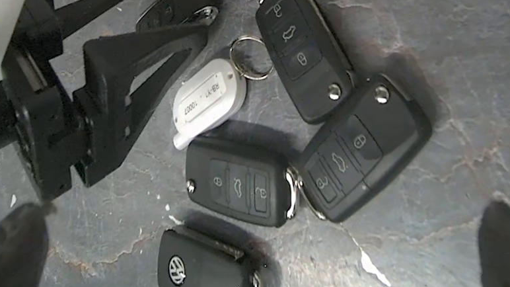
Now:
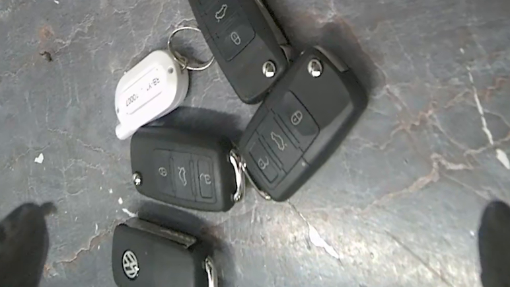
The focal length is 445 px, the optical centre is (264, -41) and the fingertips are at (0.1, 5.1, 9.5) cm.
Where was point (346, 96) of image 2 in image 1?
[412, 124]
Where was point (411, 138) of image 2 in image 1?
[474, 174]
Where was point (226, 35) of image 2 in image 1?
[293, 55]
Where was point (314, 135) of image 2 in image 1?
[377, 160]
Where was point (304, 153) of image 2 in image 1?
[365, 177]
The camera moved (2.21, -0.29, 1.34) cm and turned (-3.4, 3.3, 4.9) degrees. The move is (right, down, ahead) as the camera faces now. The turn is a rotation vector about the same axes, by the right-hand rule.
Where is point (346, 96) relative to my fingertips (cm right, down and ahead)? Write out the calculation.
Match in image 1: (412, 124)
Lens distortion: small
With the camera's turn undone = (412, 124) rotated by (3.4, -3.3, -4.9) degrees = (393, 80)
Shift in x = 393 - 346 = 47 px
Pixels from centre = 393 - 264 = 129 px
Depth = (focal length × move right - pixels from centre × move ahead) / shift = (445 × 2.21 - 129 × 1.34) / 47 = (983.45 - 172.86) / 47 = 810.59 / 47 = 17.2 cm
Right of the camera ≈ 3.2 cm
Down from the camera ≈ 4.9 cm
Offset = (right, down, depth) - fingertips = (3.2, 4.9, 17.2) - (0.1, 5.1, 9.5) = (3.1, -0.2, 7.7) cm
Would the fingertips close on that exact spot? no
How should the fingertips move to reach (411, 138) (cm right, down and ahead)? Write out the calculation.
Match in image 1: (474, 174)
Lens distortion: small
With the camera's turn undone = (474, 174) rotated by (3.4, -3.3, -4.9) degrees = (454, 121)
Shift in x = 454 - 411 = 43 px
Pixels from centre = 454 - 264 = 190 px
Depth = (focal length × move right - pixels from centre × move ahead) / shift = (445 × 2.21 - 190 × 1.34) / 43 = (983.45 - 254.6) / 43 = 728.85 / 43 = 16.9 cm
Right of the camera ≈ 5.6 cm
Down from the camera ≈ 6.4 cm
Offset = (right, down, depth) - fingertips = (5.6, 6.4, 16.9) - (0.1, 5.1, 9.5) = (5.5, 1.3, 7.4) cm
Would the fingertips close on that exact spot? no
